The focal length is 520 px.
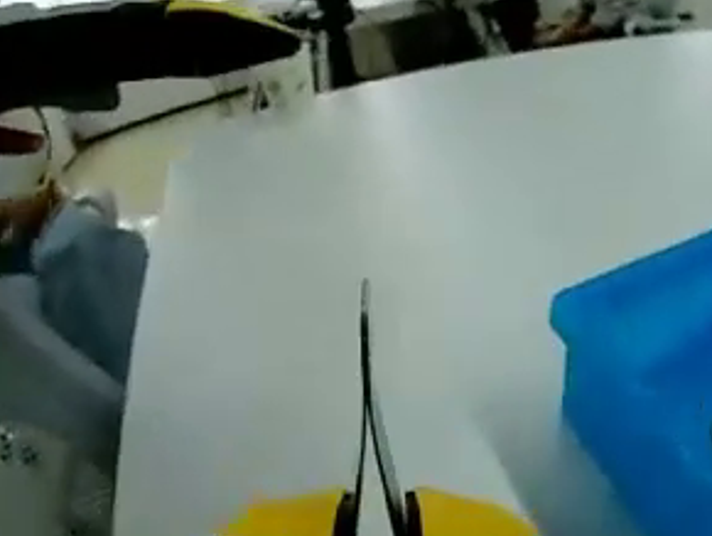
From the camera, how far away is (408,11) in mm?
1871

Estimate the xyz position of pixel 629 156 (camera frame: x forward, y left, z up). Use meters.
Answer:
(0.357, -0.213, 0.085)

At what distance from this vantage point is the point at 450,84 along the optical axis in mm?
601

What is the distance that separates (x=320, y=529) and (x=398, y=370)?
0.483ft

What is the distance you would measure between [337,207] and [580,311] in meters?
0.237

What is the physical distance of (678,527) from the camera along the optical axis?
11.4cm

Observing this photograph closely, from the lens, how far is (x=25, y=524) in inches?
6.53

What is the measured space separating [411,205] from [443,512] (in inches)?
10.87

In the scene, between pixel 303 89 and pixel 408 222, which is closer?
pixel 408 222

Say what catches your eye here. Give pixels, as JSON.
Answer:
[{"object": "tweezers", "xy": [374, 399]}]

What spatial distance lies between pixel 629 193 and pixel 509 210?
0.086m

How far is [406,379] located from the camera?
0.721 ft

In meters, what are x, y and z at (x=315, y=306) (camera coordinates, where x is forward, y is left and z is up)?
(0.277, 0.022, -0.021)

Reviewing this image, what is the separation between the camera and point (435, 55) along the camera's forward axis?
266.1cm

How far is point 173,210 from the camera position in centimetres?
42.8

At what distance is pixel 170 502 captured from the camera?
0.182m

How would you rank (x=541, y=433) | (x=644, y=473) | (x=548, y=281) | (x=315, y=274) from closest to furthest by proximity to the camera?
(x=644, y=473) < (x=541, y=433) < (x=548, y=281) < (x=315, y=274)

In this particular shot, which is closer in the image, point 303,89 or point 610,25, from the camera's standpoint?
point 303,89
